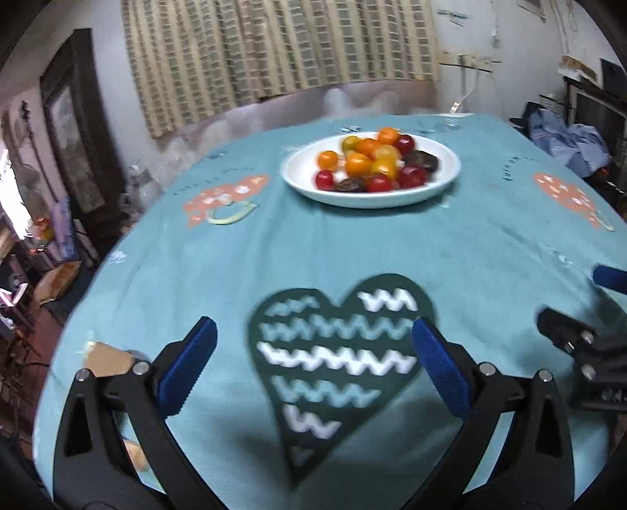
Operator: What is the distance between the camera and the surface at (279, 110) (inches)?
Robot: 39.7
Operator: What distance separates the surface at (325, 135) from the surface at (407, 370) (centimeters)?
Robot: 52.5
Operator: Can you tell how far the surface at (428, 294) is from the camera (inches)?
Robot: 6.7
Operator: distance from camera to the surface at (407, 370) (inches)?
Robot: 5.2
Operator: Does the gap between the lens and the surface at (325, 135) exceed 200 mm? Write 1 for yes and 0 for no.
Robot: 1
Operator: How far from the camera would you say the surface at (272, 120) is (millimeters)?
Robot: 1040
